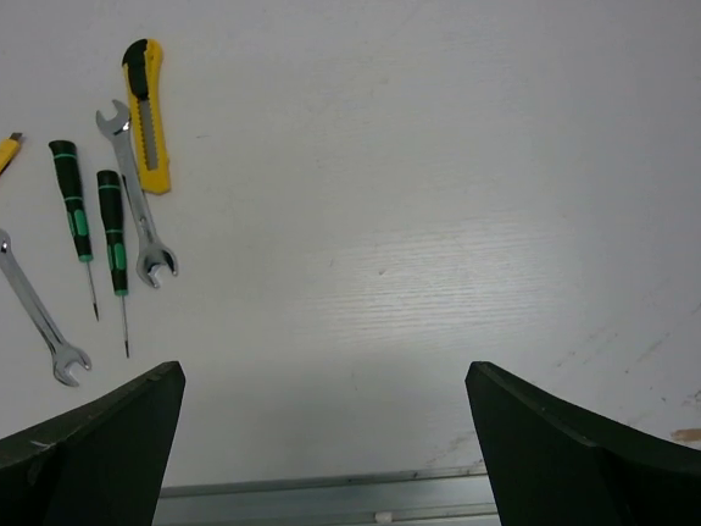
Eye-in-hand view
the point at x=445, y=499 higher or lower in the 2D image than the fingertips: lower
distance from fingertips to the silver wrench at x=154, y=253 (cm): 27.3
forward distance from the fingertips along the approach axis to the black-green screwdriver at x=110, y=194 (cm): 23.0
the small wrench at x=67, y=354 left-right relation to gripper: left
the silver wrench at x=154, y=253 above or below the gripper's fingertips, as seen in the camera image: above
